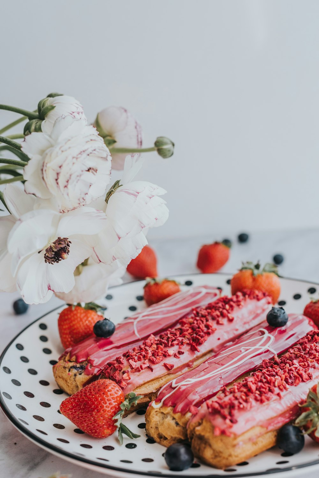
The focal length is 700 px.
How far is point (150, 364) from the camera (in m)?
0.428
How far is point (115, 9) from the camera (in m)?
0.581
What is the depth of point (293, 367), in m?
0.404
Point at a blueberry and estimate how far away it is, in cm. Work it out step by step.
Location: (178, 457)
Edges: (165, 459), (192, 454)
Span in the image = √((192 - 165)² + (459 - 454)²) = 27 px
True span ≈ 1.4 cm
Depth = focal length × true span / span in the image = 700 × 1.4 / 27 = 36.3 cm
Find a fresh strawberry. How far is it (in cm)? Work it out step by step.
Location: (100, 409)
Edges: (59, 406), (135, 403)
Span in the image = √((135 - 59)² + (406 - 403)²) = 76 px
True span ≈ 4.2 cm
Depth = focal length × true span / span in the image = 700 × 4.2 / 76 = 38.7 cm
